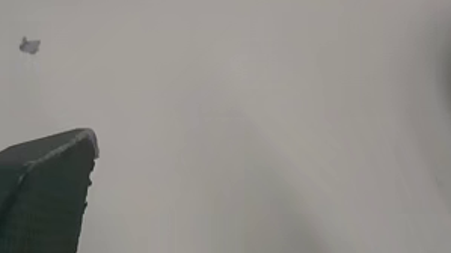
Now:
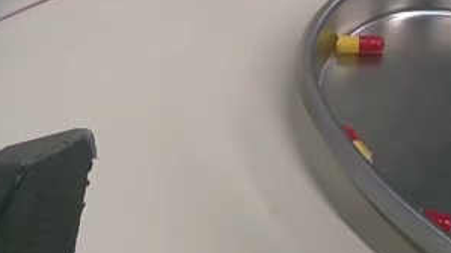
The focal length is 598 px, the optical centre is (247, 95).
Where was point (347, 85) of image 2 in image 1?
out of view
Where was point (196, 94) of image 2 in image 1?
[358, 47]
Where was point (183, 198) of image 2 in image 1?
[343, 151]
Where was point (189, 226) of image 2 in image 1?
[350, 182]
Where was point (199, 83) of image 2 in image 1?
[362, 36]
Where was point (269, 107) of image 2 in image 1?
[437, 75]
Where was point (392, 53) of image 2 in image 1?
out of view
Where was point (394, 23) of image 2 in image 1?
out of view
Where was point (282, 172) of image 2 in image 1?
out of view
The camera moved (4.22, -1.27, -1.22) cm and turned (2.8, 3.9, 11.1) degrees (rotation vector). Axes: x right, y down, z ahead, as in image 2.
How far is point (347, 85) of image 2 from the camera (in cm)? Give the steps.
In image 1: out of view, so can't triangulate
Depth by eye ≈ 23.2 cm
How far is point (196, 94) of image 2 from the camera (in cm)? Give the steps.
In image 1: (358, 47)
Lens distortion: small
Corrected for the turn = (358, 47) rotated by (-2.8, -3.9, -11.1) degrees = (308, 60)
Disparity in x = 308 - 196 = 112 px
Pixels from centre = 308 - 247 = 61 px
Depth = (focal length × move right - pixels from centre × move ahead) / disparity = (598 × 4.22 - 61 × (-1.22)) / 112 = (2523.56 - (-74.42)) / 112 = 2597.98 / 112 = 23.2 cm
